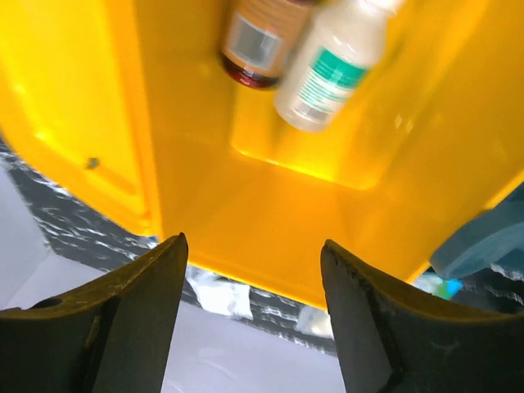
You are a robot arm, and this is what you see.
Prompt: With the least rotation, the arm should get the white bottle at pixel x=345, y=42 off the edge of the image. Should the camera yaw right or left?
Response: left

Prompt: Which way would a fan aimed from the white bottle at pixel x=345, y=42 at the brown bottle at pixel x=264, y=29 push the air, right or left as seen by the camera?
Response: left

